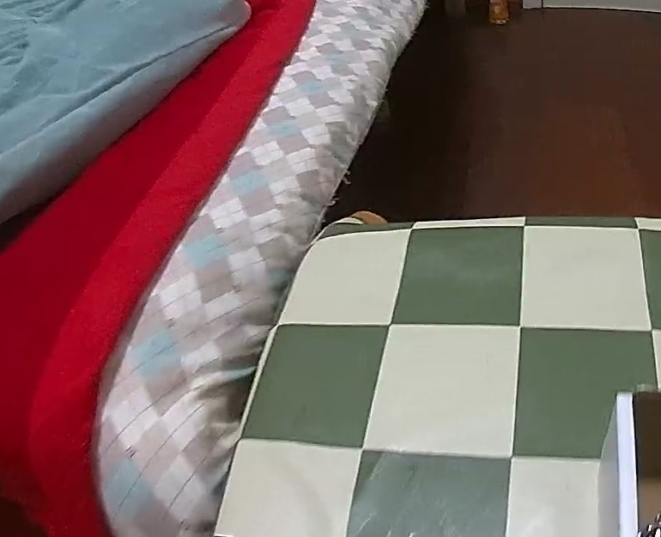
Looking at this photo, what's the depth of the red cover at (118,250)? Round it.
15 in.
How far is the brown floor at (618,120) away from the surface at (239,508)? Round it.
50 in.
the brown floor at (618,120) vs the bed at (308,87), which is further away
The brown floor.
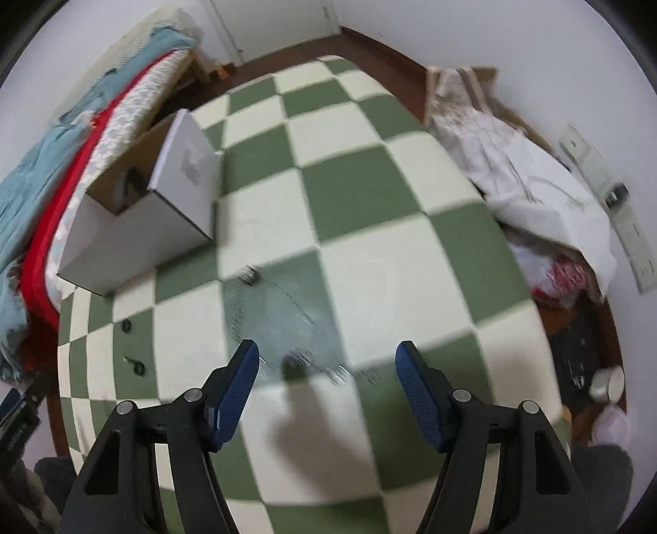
Looking at this photo, what's the depth of the open white cardboard box at (136,234)? Round it.
6 in.
How far is the green-and-cream checked table at (369,255) away from the open white cardboard box at (136,234)? Round it.
7 in.
the green-and-cream checked table at (369,255) vs the surface at (371,390), which is further away
The green-and-cream checked table at (369,255).
